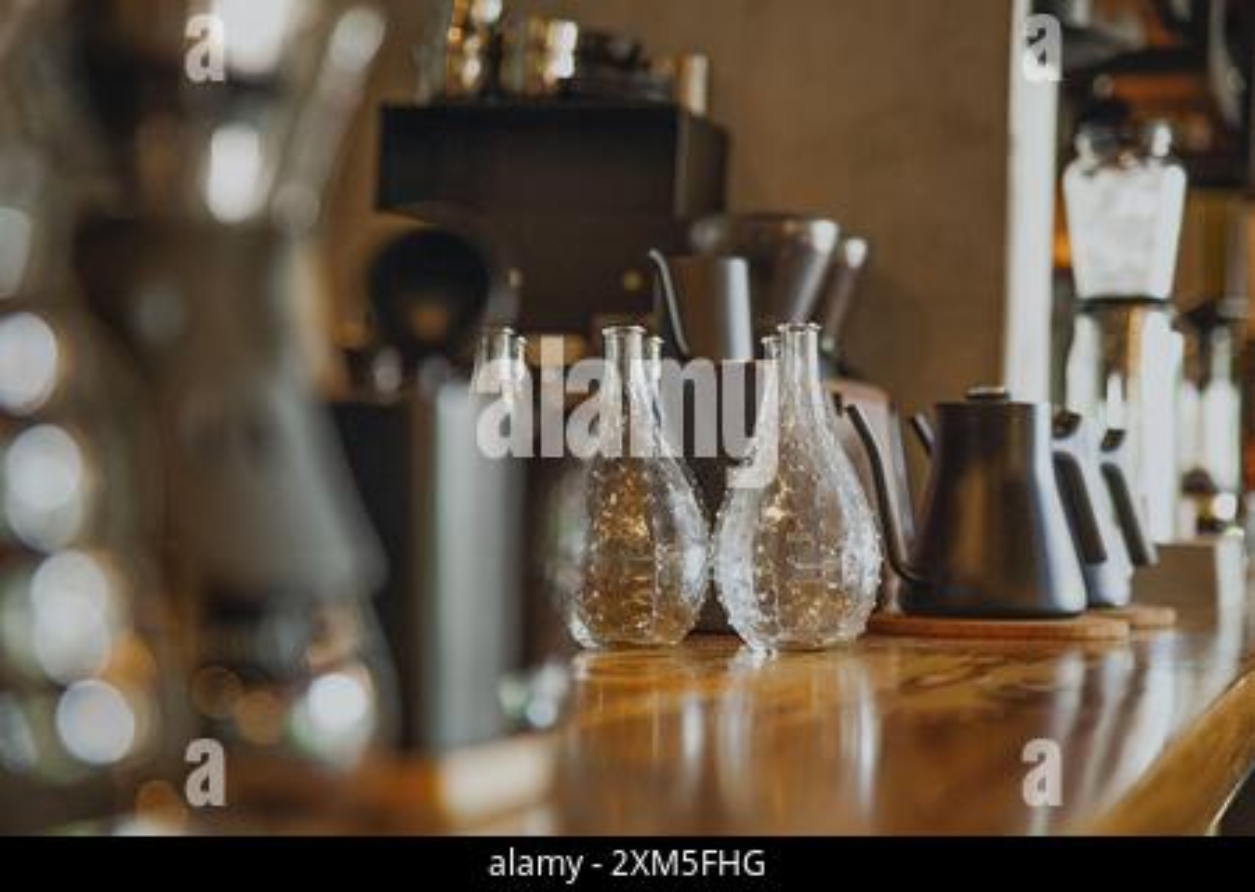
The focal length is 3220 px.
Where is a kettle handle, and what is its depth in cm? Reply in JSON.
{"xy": [1077, 494], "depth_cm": 239.0}
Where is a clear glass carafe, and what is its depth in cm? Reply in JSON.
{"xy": [796, 517], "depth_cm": 200.6}
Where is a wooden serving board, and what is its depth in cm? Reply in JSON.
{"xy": [1002, 628], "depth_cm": 225.1}
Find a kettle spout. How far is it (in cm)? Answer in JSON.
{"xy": [885, 497], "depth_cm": 227.0}
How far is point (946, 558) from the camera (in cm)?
229.6
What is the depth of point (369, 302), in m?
1.263
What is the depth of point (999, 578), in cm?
228.0
